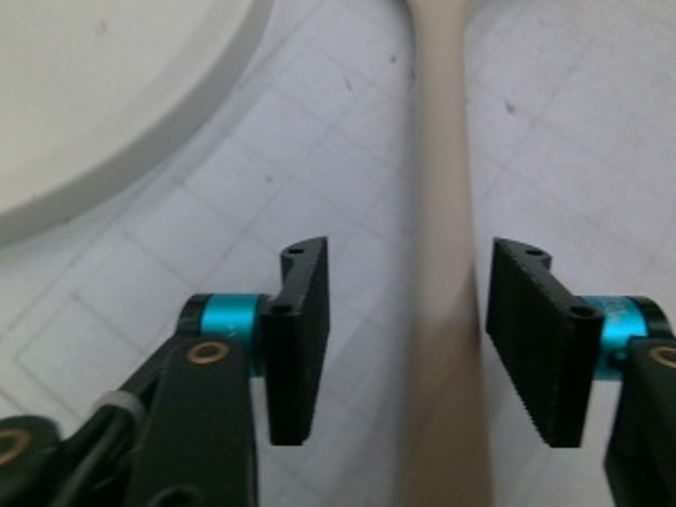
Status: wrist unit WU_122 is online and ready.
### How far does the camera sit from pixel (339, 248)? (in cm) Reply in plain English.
Approximately 12.2 centimetres.

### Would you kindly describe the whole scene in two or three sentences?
A gripper with two black jaws and shiny blue fittings is open on either side of a long, pale tan, wooden-looking handle. The handle lies on a whitish surface with faint crossing lines and a few dark specks. Part of a rounded, off-white object is visible at the upper left.

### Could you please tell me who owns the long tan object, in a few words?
The photo can't show that.

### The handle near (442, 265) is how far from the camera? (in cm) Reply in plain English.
11.1 centimetres from the camera.

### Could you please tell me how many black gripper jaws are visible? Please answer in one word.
Two

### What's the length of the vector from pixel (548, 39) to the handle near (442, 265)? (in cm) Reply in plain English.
It comes to 9.2 centimetres.

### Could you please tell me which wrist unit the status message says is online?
The status message says wrist unit WU_122 is online.

